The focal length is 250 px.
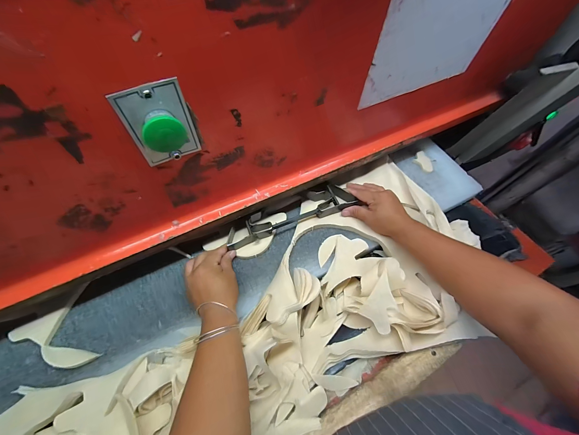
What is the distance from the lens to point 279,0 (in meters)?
0.22

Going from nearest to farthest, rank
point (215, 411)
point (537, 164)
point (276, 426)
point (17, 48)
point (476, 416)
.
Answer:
1. point (17, 48)
2. point (476, 416)
3. point (215, 411)
4. point (276, 426)
5. point (537, 164)

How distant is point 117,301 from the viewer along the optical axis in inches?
16.51

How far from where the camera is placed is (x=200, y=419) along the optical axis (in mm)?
285

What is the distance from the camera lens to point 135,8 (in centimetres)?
17.8

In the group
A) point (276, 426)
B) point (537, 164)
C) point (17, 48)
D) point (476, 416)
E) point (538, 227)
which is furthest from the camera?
point (538, 227)

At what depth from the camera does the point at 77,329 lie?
0.40 metres

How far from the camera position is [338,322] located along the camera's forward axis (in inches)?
17.06

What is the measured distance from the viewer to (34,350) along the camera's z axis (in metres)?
0.38

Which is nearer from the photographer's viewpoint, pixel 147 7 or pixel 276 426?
pixel 147 7

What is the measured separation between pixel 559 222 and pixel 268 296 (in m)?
2.04

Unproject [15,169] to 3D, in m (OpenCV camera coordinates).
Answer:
(-0.250, -0.044, 0.230)

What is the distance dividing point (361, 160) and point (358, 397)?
394 millimetres

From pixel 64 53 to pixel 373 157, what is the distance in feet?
1.53

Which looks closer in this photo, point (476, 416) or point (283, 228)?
point (476, 416)

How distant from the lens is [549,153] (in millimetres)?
1409

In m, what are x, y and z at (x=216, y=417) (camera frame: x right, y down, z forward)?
(-0.084, 0.228, 0.289)

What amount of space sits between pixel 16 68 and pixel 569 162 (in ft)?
6.85

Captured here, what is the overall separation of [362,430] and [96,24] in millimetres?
407

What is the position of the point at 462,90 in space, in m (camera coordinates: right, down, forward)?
(0.434, -0.317, 0.633)

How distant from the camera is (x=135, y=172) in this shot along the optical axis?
11.45 inches

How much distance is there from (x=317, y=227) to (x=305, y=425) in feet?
1.01
